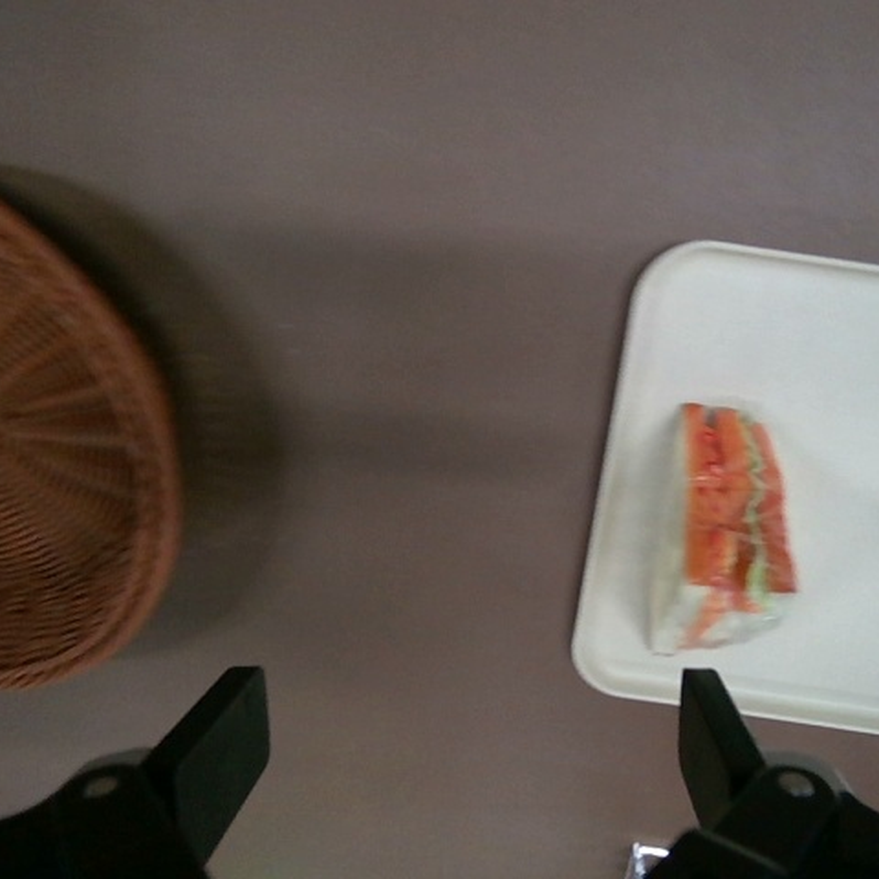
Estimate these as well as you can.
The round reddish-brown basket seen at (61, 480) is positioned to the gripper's left.
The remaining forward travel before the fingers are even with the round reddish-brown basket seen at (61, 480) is 239mm.
